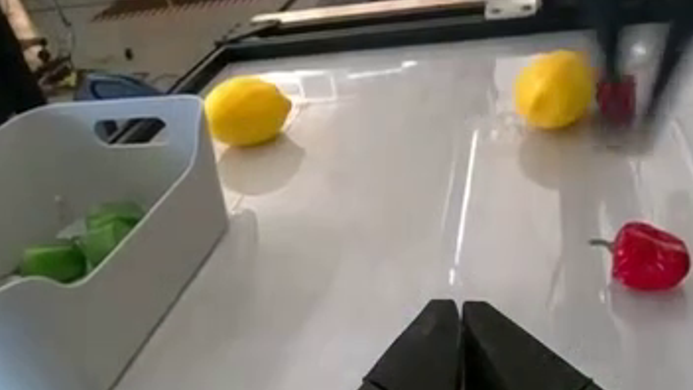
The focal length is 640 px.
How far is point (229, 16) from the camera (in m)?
3.851
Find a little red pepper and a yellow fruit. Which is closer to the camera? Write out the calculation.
Little red pepper: at (648, 253), depth ≈ 29.0 cm
Yellow fruit: at (247, 105), depth ≈ 48.1 cm
Comparison: 29.0 < 48.1
Answer: little red pepper
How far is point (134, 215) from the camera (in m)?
0.386
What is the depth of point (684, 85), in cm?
47.2
